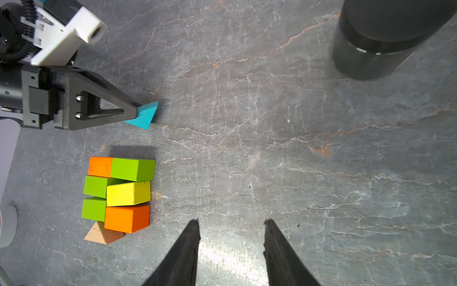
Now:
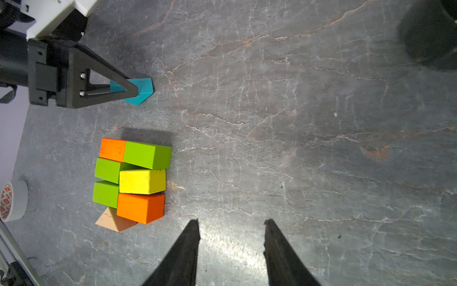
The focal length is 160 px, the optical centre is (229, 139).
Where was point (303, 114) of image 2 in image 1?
[263, 122]
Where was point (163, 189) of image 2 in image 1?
[148, 200]
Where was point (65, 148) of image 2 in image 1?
[55, 170]
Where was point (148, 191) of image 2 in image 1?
[133, 202]
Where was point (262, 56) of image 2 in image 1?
[229, 75]
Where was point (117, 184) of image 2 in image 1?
[104, 199]
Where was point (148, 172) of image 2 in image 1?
[132, 184]
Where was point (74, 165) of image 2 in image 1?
[64, 186]
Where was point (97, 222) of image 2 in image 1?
[86, 237]
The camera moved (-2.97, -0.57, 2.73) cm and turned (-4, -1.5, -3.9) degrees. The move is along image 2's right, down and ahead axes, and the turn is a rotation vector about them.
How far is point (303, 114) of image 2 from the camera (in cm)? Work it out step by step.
Match in image 1: (263, 122)
Lens distortion: small
Without the rotation = (263, 122) rotated by (4, 1.5, 3.9) degrees = (269, 113)
Shift in x = 269 - 303 = -34 px
Pixels from centre = 269 - 229 = 40 px
Depth = (focal length × move right - pixels from centre × move ahead) / shift = (160 × (-2.97) - 40 × 2.73) / (-34) = (-475.2 - 109.2) / (-34) = -584.4 / (-34) = 17.2 cm
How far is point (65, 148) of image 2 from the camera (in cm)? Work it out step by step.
Match in image 1: (55, 170)
Lens distortion: small
Without the rotation = (55, 170) rotated by (4, 1.5, 3.9) degrees = (64, 147)
Shift in x = 64 - 65 = -1 px, too small to triangulate
Depth ≈ 35.7 cm
